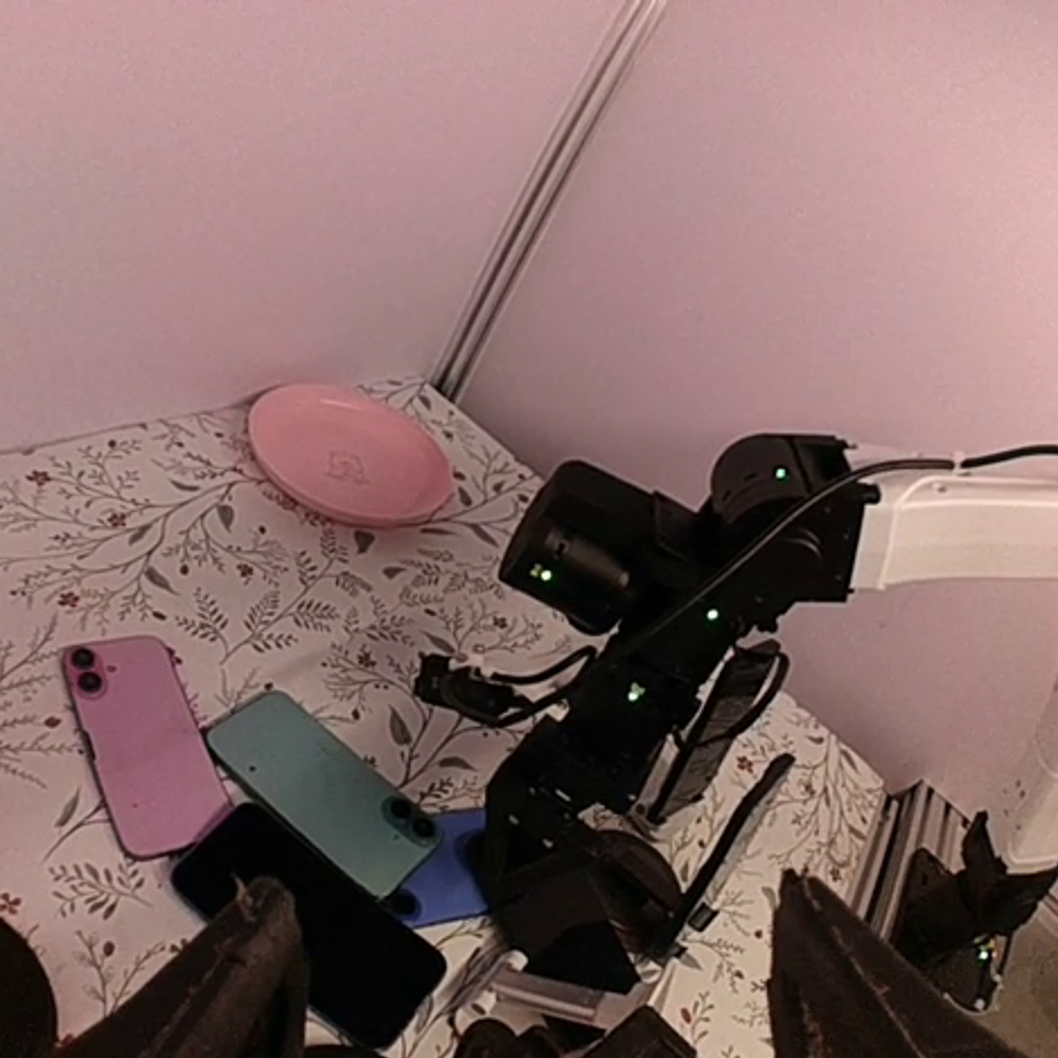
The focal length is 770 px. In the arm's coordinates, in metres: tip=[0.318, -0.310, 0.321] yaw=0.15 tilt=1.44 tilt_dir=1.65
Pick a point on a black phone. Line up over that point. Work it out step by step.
Black phone: at (373, 971)
Spot straight below the gripper: below the image
Offset right in the image ≈ 0.057 m
Offset up in the image ≈ 0.116 m
Image right, in the arm's axes = (cos(yaw), sin(yaw)) = (cos(0.15), sin(0.15)) = (0.989, 0.149)
Image up, in the arm's axes = (-sin(yaw), cos(yaw)) = (-0.149, 0.989)
Move = offset right × image right + offset up × image up = 0.057 × (0.989, 0.149) + 0.116 × (-0.149, 0.989) = (0.039, 0.123) m
Target = tip + move = (0.318, -0.310) + (0.039, 0.123) = (0.357, -0.187) m
Length of the move = √(0.039² + 0.123²) = 0.129 m
Lined up before the move (within 0.02 m)? 0.129 ≥ 0.02, so no
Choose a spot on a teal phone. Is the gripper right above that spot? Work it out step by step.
Teal phone: at (287, 761)
Spot straight below the gripper: below the image
Offset right in the image ≈ -0.015 m
Offset up in the image ≈ 0.232 m
Image right, in the arm's axes = (cos(yaw), sin(yaw)) = (cos(0.15), sin(0.15)) = (0.989, 0.149)
Image up, in the arm's axes = (-sin(yaw), cos(yaw)) = (-0.149, 0.989)
Move = offset right × image right + offset up × image up = -0.015 × (0.989, 0.149) + 0.232 × (-0.149, 0.989) = (-0.049, 0.227) m
Target = tip + move = (0.318, -0.310) + (-0.049, 0.227) = (0.269, -0.083) m
Length of the move = √((-0.049)² + 0.227²) = 0.232 m
Lined up (within 0.02 m)? 0.232 ≥ 0.02, so no
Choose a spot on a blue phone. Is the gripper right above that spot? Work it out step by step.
Blue phone: at (438, 892)
Spot straight below the gripper: below the image
Offset right in the image ≈ 0.091 m
Offset up in the image ≈ 0.177 m
Image right, in the arm's axes = (cos(yaw), sin(yaw)) = (cos(0.15), sin(0.15)) = (0.989, 0.149)
Image up, in the arm's axes = (-sin(yaw), cos(yaw)) = (-0.149, 0.989)
Move = offset right × image right + offset up × image up = 0.091 × (0.989, 0.149) + 0.177 × (-0.149, 0.989) = (0.064, 0.189) m
Target = tip + move = (0.318, -0.310) + (0.064, 0.189) = (0.382, -0.121) m
Length of the move = √(0.064² + 0.189²) = 0.200 m
Lined up (within 0.02 m)? 0.200 ≥ 0.02, so no
